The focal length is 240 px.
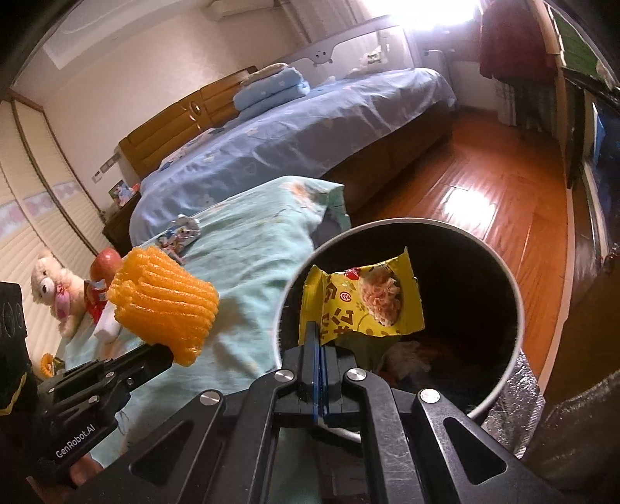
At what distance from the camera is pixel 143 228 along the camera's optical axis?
0.49 meters

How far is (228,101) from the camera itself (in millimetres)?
2006

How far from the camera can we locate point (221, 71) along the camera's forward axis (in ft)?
6.05

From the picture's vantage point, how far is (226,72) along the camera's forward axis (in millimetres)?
1875

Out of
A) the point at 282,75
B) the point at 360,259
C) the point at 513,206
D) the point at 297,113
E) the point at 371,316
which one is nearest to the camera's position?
the point at 371,316

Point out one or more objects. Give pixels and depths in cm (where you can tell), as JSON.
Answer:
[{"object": "bed cover", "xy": [252, 248], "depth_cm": 24.5}, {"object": "sleeve", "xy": [489, 48]}]

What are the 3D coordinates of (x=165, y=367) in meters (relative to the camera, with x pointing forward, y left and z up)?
(0.125, 0.098, -0.067)

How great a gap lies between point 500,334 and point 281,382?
17.0 cm

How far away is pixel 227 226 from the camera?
1.010ft

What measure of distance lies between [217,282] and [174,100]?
2.64 meters

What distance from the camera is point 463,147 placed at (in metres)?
1.13

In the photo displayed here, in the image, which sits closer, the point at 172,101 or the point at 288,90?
the point at 288,90

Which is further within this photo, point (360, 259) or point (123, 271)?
point (360, 259)

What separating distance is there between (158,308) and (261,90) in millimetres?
1719

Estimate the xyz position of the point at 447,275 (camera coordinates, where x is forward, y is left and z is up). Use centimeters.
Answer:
(21.9, -13.6, -1.0)

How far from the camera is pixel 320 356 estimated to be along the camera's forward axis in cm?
9.2

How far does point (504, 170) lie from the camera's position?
87.9cm

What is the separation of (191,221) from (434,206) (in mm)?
903
